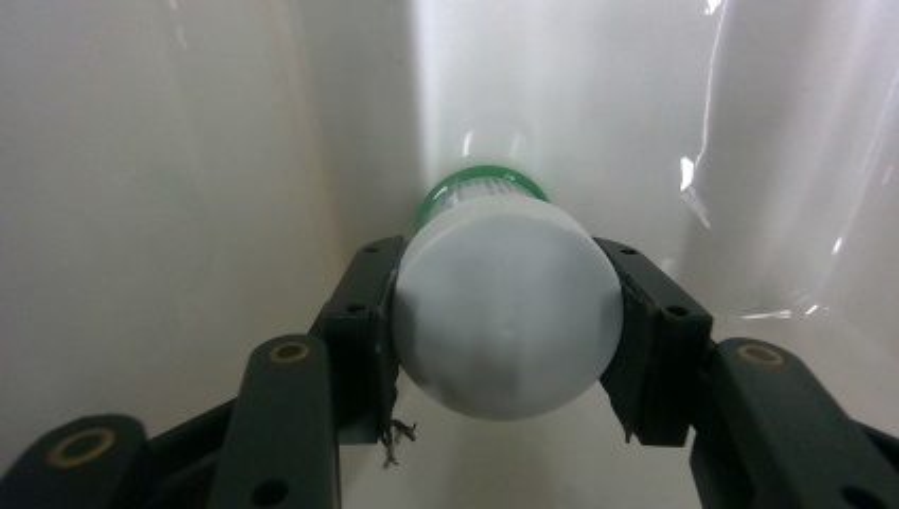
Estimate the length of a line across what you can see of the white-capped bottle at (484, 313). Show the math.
Physical size: about 4.0 cm
Edge pixels: (416, 382), (575, 223)
Apparent size = sqrt((575 - 416)^2 + (382 - 223)^2) = 225 px
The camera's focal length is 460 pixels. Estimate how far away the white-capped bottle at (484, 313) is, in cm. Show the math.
Distance = focal length * physical size / apparent size = 460 * 4.0 / 225 = 8.2 cm
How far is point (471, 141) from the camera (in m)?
0.126
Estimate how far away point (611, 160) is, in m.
0.131
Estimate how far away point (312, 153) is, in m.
0.134
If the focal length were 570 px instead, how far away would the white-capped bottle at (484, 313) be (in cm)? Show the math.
Distance = focal length * physical size / apparent size = 570 * 4.0 / 225 = 10.1 cm
